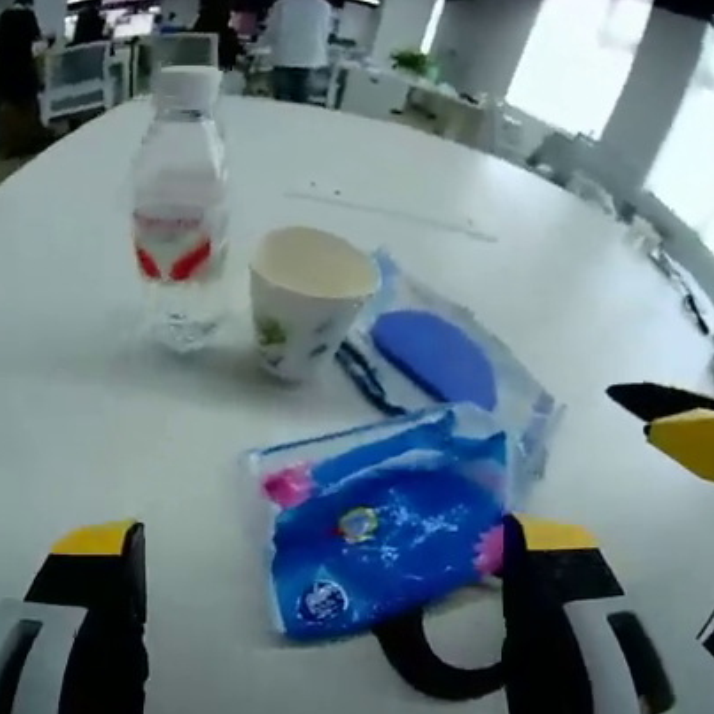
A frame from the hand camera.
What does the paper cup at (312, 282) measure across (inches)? 2.5 in
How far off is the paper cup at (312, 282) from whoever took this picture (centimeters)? 19.8 cm
